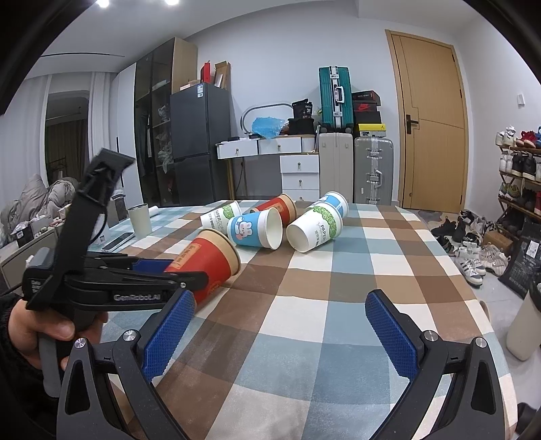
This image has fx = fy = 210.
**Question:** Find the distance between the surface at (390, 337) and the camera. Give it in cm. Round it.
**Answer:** 8 centimeters

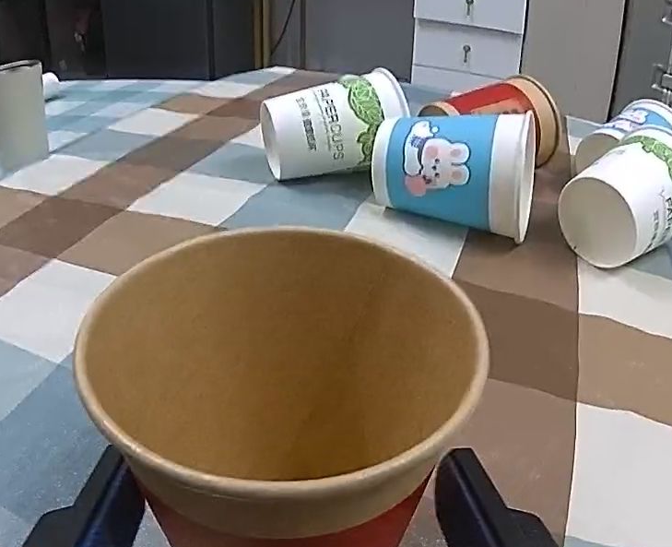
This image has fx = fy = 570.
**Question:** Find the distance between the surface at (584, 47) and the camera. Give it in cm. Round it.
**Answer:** 151 centimeters

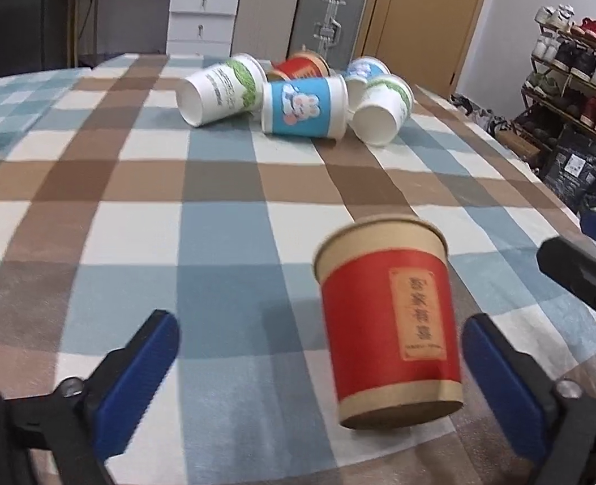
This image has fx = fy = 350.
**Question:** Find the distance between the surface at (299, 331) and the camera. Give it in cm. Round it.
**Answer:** 19 centimeters

